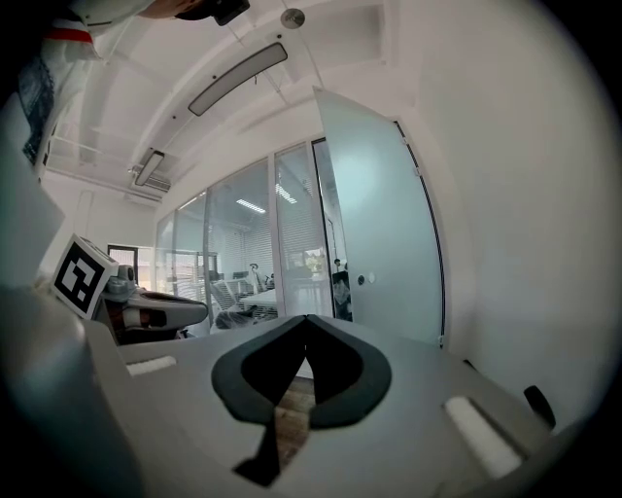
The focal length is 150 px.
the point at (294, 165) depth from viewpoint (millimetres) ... 1308
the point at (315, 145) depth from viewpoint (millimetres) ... 1283
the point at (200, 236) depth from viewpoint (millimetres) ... 1708
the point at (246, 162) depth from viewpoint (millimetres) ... 1521
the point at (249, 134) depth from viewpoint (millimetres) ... 1569
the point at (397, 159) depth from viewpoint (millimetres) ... 877
